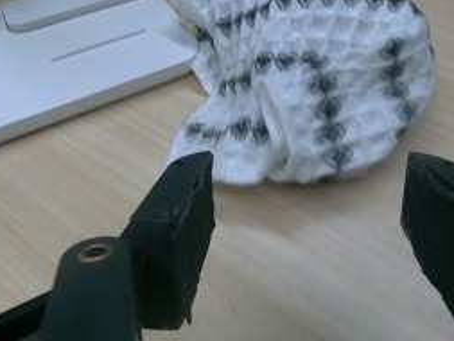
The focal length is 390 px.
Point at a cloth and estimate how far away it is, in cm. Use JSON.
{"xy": [316, 65], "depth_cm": 16.4}
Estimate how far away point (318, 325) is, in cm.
13.6
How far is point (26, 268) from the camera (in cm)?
15.2
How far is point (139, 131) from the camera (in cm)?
20.0
